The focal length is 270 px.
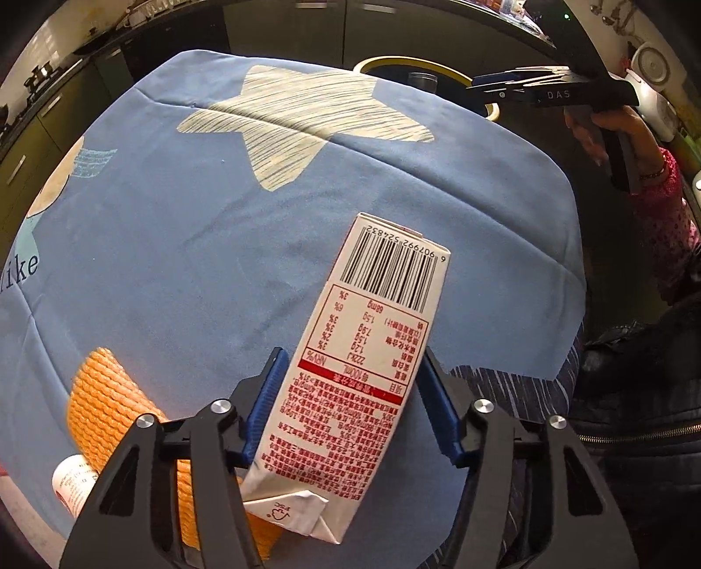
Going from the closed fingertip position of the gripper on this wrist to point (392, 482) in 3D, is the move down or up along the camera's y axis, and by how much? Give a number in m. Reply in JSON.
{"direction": "down", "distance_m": 0.064}

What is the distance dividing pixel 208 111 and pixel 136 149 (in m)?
0.083

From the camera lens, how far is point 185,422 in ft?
0.229

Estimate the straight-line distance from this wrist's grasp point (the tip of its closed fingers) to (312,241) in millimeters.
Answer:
68

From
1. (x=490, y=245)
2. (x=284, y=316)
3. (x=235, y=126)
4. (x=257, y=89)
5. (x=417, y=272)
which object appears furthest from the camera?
(x=257, y=89)

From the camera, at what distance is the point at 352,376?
77 mm

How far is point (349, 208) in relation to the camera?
0.161m

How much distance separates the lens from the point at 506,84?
0.489ft

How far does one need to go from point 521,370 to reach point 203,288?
193 millimetres

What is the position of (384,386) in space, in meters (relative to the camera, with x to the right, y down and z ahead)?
(0.011, 0.029, 0.076)

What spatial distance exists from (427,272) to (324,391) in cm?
5.3

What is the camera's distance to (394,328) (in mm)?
82

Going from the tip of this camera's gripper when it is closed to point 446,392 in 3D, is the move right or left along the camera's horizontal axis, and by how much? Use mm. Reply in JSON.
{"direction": "right", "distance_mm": 34}

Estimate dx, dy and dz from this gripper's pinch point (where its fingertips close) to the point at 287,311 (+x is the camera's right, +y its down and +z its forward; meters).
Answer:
(-0.031, -0.023, 0.007)

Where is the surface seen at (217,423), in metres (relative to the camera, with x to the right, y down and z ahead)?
(-0.039, 0.040, 0.066)

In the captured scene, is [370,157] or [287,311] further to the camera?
[370,157]

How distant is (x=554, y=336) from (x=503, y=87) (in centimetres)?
20.5

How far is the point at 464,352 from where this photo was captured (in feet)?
0.442

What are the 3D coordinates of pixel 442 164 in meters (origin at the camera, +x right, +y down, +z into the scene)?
(0.073, -0.095, 0.181)

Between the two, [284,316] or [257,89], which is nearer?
[284,316]

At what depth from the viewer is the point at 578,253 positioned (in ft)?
0.540

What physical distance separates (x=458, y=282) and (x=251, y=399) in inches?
4.93

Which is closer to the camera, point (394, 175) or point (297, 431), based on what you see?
point (297, 431)

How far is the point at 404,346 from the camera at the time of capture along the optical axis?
8.0 centimetres

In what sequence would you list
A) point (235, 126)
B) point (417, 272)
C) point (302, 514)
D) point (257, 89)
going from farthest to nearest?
point (257, 89), point (235, 126), point (417, 272), point (302, 514)

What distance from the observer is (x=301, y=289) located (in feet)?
0.465

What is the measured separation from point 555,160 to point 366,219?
1009mm
